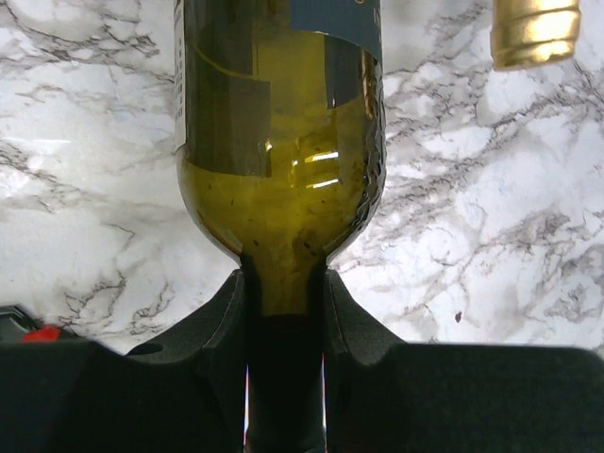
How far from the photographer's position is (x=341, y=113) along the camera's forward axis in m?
0.114

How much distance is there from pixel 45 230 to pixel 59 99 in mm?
69

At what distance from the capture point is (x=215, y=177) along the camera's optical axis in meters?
0.112

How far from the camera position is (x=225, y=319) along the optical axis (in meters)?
0.092

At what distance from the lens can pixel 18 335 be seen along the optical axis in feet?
0.610

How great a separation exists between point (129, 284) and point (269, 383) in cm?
13.1

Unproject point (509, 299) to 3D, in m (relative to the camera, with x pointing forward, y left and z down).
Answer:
(0.351, -0.195, 0.066)

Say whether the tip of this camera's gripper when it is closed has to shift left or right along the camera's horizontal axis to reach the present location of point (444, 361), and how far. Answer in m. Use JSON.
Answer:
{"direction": "right", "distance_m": 0.019}

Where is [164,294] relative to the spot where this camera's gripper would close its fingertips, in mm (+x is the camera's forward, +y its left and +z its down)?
(73, 78, 20)

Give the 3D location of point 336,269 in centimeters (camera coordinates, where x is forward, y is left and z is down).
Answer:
(26.9, -2.3, 2.8)

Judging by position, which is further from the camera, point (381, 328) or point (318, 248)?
point (318, 248)

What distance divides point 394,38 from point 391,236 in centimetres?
14.6

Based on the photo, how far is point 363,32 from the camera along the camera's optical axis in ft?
0.399

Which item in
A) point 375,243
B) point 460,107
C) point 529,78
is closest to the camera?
point 375,243

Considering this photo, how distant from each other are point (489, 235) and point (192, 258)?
257 mm

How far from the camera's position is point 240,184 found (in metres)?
0.111

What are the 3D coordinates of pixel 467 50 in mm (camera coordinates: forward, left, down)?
(298, -132, -147)

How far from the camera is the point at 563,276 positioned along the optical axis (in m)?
0.384

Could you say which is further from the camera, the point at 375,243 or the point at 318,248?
the point at 375,243

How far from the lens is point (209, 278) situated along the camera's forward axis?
23.2 cm

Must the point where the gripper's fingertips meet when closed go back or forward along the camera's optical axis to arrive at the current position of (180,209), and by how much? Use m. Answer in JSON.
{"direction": "forward", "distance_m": 0.071}

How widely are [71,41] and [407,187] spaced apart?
23.2 centimetres

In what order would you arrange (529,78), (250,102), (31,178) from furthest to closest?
(529,78)
(31,178)
(250,102)

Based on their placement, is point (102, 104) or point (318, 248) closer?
point (318, 248)

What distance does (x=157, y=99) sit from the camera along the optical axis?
20.9cm

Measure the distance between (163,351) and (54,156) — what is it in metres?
0.172

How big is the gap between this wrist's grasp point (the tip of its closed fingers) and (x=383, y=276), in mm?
155
